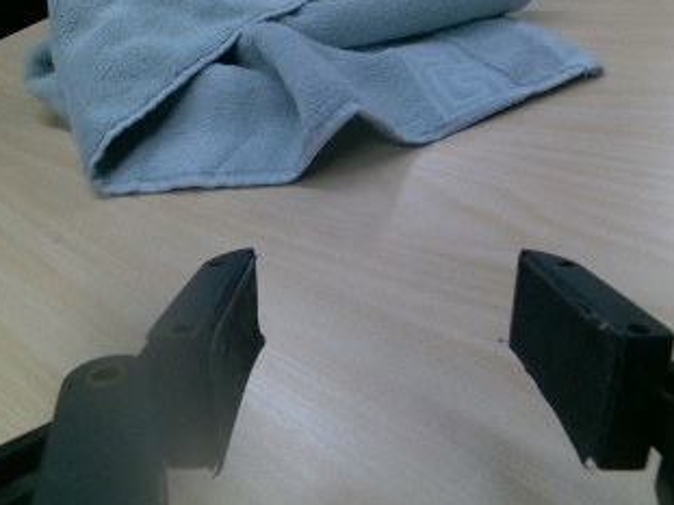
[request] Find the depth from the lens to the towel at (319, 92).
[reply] 21.6 centimetres
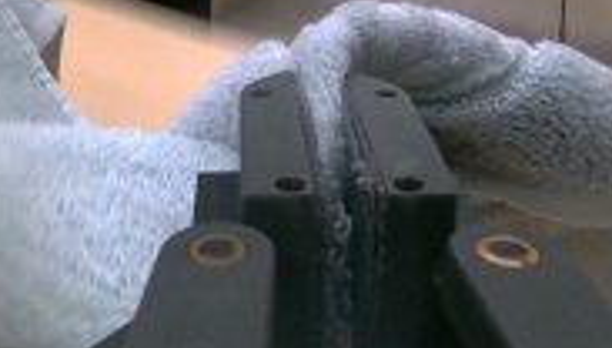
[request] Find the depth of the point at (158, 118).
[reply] 52.5 centimetres
